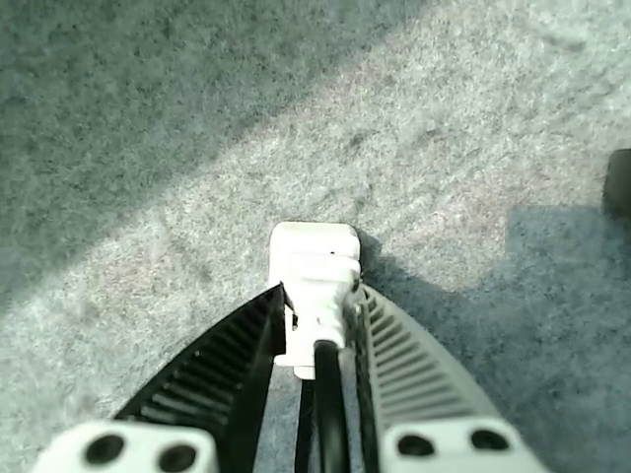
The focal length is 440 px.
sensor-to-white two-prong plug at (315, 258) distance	5.5 inches
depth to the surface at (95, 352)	6.8 inches
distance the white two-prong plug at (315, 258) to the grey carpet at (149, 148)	2.9 inches
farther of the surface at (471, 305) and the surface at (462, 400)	the surface at (471, 305)
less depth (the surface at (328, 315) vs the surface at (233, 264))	the surface at (328, 315)
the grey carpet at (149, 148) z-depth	6.3 inches
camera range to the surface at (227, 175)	6.4 inches
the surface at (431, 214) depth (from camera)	6.4 inches
